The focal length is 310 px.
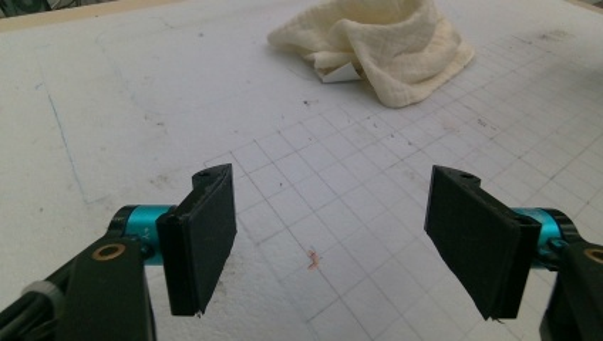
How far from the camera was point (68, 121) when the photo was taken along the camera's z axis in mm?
223

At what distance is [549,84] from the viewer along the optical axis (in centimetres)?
31.2

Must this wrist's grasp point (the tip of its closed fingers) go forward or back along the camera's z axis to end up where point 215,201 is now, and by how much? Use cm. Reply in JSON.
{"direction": "back", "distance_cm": 2.6}

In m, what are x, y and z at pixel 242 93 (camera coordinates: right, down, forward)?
(-0.049, -0.065, 0.261)

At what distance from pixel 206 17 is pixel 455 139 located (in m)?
0.304

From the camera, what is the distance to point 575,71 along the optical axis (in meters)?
0.335

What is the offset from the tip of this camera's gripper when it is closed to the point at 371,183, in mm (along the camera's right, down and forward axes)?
(36, 3, 89)

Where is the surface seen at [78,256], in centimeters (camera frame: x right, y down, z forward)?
(-4.6, 1.8, 6.3)

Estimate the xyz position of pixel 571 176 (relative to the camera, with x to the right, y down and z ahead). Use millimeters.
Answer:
(194, 5, 219)

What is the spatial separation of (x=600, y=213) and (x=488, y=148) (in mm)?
76

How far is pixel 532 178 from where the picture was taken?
215 millimetres

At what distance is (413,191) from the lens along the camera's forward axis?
200 mm

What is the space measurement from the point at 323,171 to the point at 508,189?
4.94 inches

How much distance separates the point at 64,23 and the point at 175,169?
0.265 m

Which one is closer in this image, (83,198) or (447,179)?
(447,179)

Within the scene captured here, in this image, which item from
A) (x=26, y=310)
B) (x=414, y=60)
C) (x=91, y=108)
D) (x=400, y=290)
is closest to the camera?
(x=26, y=310)

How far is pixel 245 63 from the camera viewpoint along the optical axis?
29.5cm

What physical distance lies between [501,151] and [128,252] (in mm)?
255

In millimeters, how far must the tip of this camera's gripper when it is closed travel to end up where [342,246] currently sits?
68

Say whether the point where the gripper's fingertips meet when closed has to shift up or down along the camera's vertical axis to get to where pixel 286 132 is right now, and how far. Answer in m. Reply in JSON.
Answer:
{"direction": "up", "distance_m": 0.034}

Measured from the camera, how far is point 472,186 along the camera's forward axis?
0.283 feet

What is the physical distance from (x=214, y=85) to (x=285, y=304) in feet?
0.637

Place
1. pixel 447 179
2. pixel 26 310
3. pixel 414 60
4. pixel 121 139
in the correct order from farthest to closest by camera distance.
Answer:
pixel 414 60 > pixel 121 139 > pixel 447 179 > pixel 26 310

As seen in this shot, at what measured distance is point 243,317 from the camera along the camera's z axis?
0.140 metres

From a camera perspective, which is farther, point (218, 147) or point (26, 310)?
point (218, 147)

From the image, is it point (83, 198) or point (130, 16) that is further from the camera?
point (130, 16)

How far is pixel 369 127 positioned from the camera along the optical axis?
24.2cm
